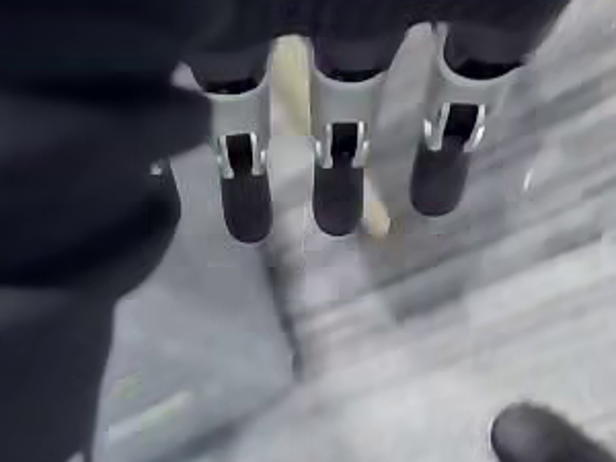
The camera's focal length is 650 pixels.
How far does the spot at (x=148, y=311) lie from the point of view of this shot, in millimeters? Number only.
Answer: 459
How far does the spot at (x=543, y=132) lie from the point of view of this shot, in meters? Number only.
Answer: 0.641
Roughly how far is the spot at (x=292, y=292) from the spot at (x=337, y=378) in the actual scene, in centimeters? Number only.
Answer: 9.9
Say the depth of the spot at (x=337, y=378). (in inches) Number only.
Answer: 24.1
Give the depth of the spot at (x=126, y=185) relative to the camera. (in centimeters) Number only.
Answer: 6.3
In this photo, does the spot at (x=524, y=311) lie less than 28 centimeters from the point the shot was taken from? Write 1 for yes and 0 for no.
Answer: 0
